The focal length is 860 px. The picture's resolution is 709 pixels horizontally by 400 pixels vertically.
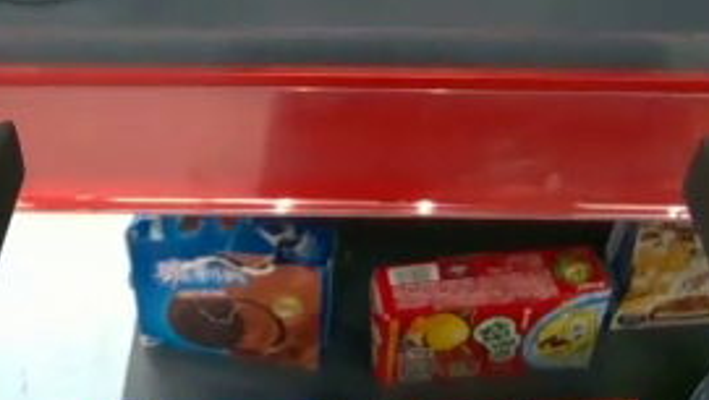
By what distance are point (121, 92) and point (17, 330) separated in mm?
1073

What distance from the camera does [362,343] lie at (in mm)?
588

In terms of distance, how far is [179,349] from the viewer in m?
0.582

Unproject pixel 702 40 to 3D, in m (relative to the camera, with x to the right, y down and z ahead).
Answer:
(0.083, -0.038, 0.214)

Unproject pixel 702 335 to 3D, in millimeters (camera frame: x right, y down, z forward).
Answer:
(238, 94, 610)

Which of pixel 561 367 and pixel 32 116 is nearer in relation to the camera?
pixel 32 116

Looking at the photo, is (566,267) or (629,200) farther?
(566,267)

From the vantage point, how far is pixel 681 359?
597 mm

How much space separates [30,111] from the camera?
0.692 ft

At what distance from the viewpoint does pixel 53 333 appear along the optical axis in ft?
3.849

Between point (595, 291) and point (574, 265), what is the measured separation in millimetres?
21

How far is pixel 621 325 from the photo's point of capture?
1.995 ft

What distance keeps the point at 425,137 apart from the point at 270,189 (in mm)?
41

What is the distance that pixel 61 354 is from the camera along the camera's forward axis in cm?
115.4

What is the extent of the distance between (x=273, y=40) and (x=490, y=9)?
55 mm

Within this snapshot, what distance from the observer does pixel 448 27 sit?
0.214 m

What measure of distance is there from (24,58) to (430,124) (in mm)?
103

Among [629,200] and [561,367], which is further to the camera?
[561,367]

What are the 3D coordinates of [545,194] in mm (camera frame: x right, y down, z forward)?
(48, -1, 224)

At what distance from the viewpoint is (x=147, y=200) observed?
0.221 meters
